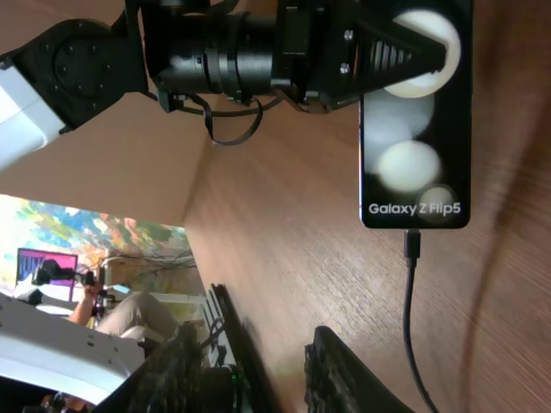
[request] What is the depth gap between the gripper fingertips and the phone, along the approach direction only?
[reply] approximately 7.1 inches
[request] State the lateral offset of the phone with respect to the gripper tips.
[reply] 4.1 inches right
